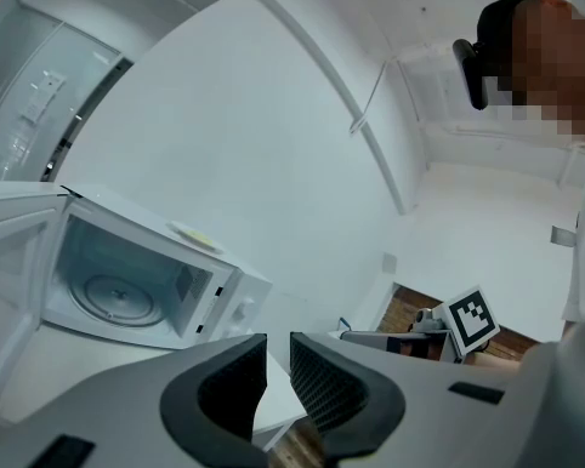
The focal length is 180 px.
is the surface at column 240, row 283 closer than 500 mm to the camera
Return JSON.
Answer: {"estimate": true}
How far is it from the surface at column 285, row 321 over to the bare turntable near column 118, row 294 in mm? Return JSON.
Answer: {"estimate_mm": 987}
The bare turntable near column 118, row 294 is it farther from camera than the surface at column 318, row 169? Return JSON.
Answer: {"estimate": false}
Please report the distance between the lens and the surface at column 342, row 286. (in mm) Return JSON.
Answer: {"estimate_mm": 1465}
